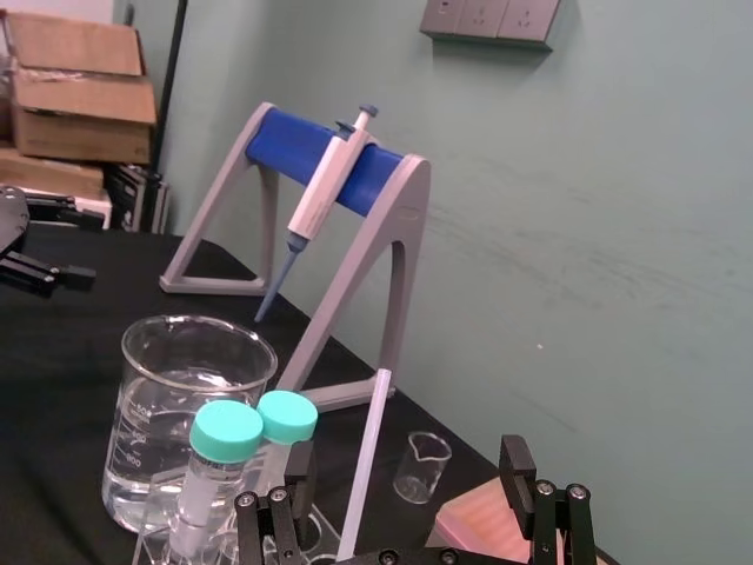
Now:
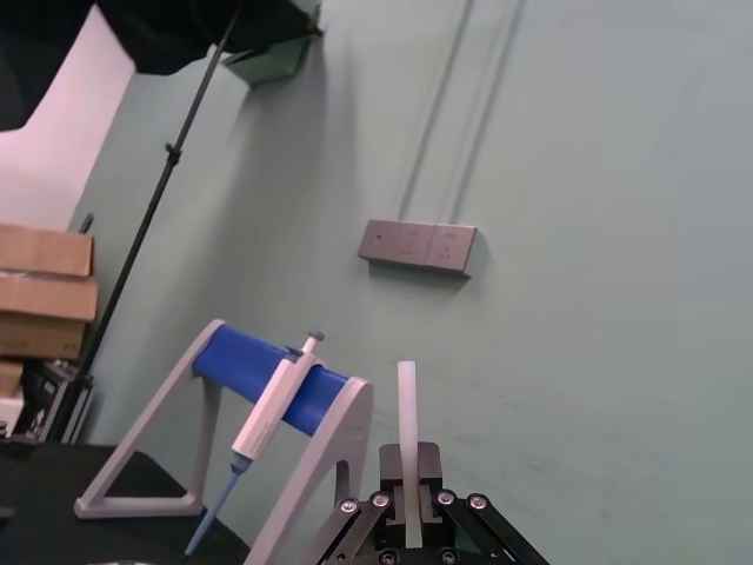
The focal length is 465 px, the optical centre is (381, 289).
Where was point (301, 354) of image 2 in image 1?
[353, 131]
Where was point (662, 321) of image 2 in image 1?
out of view
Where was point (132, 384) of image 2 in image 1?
[201, 186]
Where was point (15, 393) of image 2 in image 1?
[102, 196]
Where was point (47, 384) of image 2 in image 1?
[127, 187]
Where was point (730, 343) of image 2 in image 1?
out of view
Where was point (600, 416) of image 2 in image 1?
[684, 210]
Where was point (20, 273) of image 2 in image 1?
[76, 73]
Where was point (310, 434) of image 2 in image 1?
[364, 215]
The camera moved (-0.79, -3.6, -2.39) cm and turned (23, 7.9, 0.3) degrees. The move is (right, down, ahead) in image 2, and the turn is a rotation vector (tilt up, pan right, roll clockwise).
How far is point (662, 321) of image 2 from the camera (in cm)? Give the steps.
Same point in image 1: out of view, so can't triangulate
Depth by eye ≈ 65.2 cm
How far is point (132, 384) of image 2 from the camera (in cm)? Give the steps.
Same point in image 1: (201, 186)
Lens distortion: small
Corrected for the turn = (201, 186) rotated by (-23, -7.9, -0.3) degrees = (124, 376)
Disparity in x = 124 - 132 = -8 px, too small to triangulate
Depth by eye ≈ 151.4 cm
